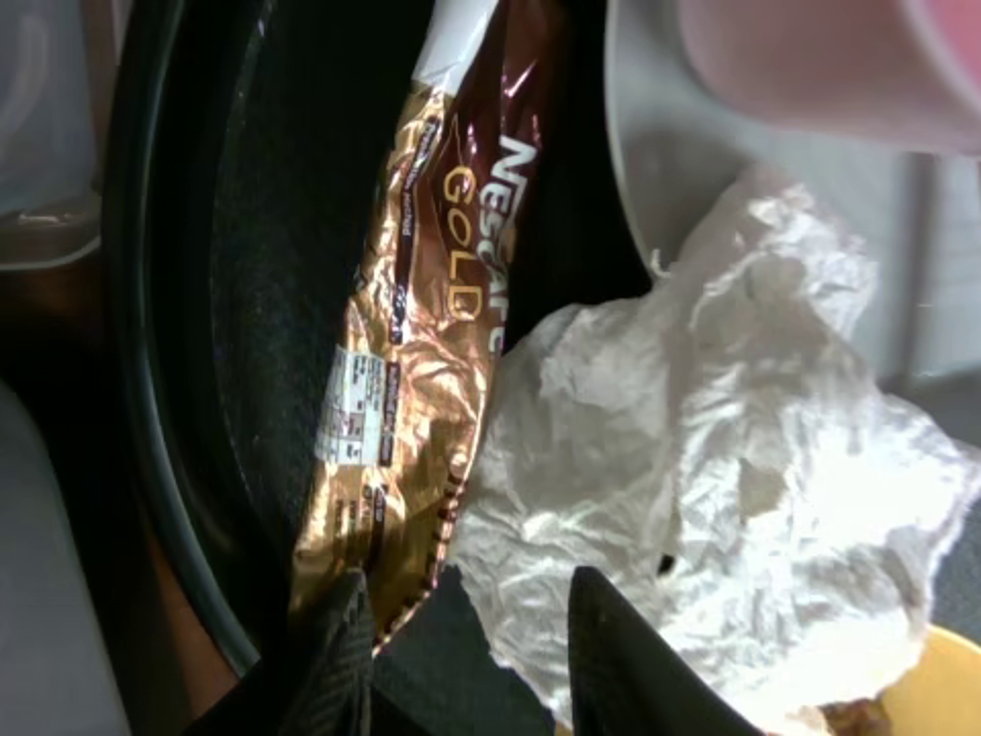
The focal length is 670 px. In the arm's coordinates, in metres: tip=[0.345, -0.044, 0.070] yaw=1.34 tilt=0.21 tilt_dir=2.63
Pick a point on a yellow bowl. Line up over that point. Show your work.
Yellow bowl: pixel (957, 696)
Spot straight below the gripper: (458, 461)
Gap right in the image ≈ 0.122 m
Gap up in the image ≈ -0.061 m
Image right, in the arm's axes = (cos(yaw), sin(yaw)) = (cos(1.34), sin(1.34)) = (0.229, 0.973)
Image up, in the arm's axes = (-sin(yaw), cos(yaw)) = (-0.973, 0.229)
Move = gap right × image right + gap up × image up = 0.122 × (0.229, 0.973) + (-0.061) × (-0.973, 0.229) = (0.087, 0.105) m
New position = tip + move = (0.345, -0.044) + (0.087, 0.105) = (0.432, 0.061) m
Distance to move = √(0.087² + 0.105²) = 0.136 m
Lined up before moving (within 0.02 m)? 0.136 ≥ 0.02, so no
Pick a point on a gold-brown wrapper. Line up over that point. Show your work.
Gold-brown wrapper: pixel (426, 307)
Spot straight below the gripper: (458, 461)
Gap right in the image ≈ -0.007 m
Gap up in the image ≈ 0.034 m
Image right, in the arm's axes = (cos(yaw), sin(yaw)) = (cos(1.34), sin(1.34)) = (0.229, 0.973)
Image up, in the arm's axes = (-sin(yaw), cos(yaw)) = (-0.973, 0.229)
Move = gap right × image right + gap up × image up = -0.007 × (0.229, 0.973) + 0.034 × (-0.973, 0.229) = (-0.035, 0.001) m
New position = tip + move = (0.345, -0.044) + (-0.035, 0.001) = (0.310, -0.043) m
Distance to move = √((-0.035)² + 0.001²) = 0.035 m
Lined up before moving (within 0.02 m)? 0.035 ≥ 0.02, so no
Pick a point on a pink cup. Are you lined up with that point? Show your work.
Pink cup: pixel (975, 78)
Spot straight below the gripper: (458, 461)
Gap right in the image ≈ 0.053 m
Gap up in the image ≈ 0.070 m
Image right, in the arm's axes = (cos(yaw), sin(yaw)) = (cos(1.34), sin(1.34)) = (0.229, 0.973)
Image up, in the arm's axes = (-sin(yaw), cos(yaw)) = (-0.973, 0.229)
Move = gap right × image right + gap up × image up = 0.053 × (0.229, 0.973) + 0.070 × (-0.973, 0.229) = (-0.056, 0.068) m
New position = tip + move = (0.345, -0.044) + (-0.056, 0.068) = (0.289, 0.024) m
Distance to move = √((-0.056)² + 0.068²) = 0.088 m
Lined up (within 0.02 m)? 0.088 ≥ 0.02, so no
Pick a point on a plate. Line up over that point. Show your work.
Plate: pixel (904, 195)
Spot straight below the gripper: (458, 461)
Gap right in the image ≈ 0.109 m
Gap up in the image ≈ 0.059 m
Image right, in the arm's axes = (cos(yaw), sin(yaw)) = (cos(1.34), sin(1.34)) = (0.229, 0.973)
Image up, in the arm's axes = (-sin(yaw), cos(yaw)) = (-0.973, 0.229)
Move = gap right × image right + gap up × image up = 0.109 × (0.229, 0.973) + 0.059 × (-0.973, 0.229) = (-0.032, 0.120) m
New position = tip + move = (0.345, -0.044) + (-0.032, 0.120) = (0.313, 0.076) m
Distance to move = √((-0.032)² + 0.120²) = 0.124 m
Lined up before moving (within 0.02 m)? 0.124 ≥ 0.02, so no
